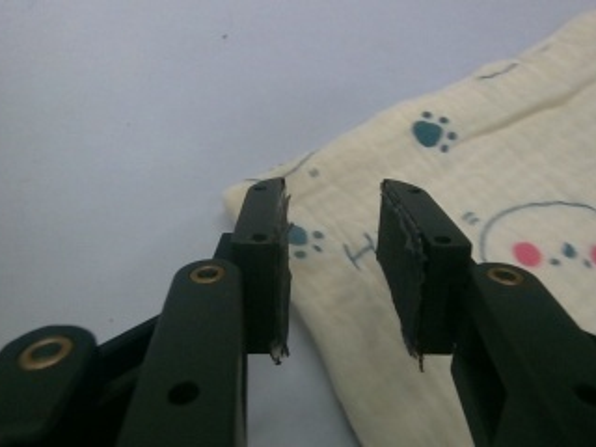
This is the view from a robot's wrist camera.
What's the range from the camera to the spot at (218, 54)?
Along the camera's viewing axis, the spot at (218, 54) is 17.6 centimeters out.
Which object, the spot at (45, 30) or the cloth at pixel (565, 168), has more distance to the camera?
Measured from the camera, the farther of the spot at (45, 30) and the cloth at pixel (565, 168) is the spot at (45, 30).
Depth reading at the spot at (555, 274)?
The distance from the camera to the spot at (555, 274) is 12.3 centimeters.
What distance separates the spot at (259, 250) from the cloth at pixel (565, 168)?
Measured in 3D, the distance from the spot at (259, 250) to the cloth at pixel (565, 168) is 12.3 centimeters.
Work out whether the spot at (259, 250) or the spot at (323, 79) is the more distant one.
Of the two, the spot at (259, 250) and the spot at (323, 79), the farther is the spot at (323, 79).
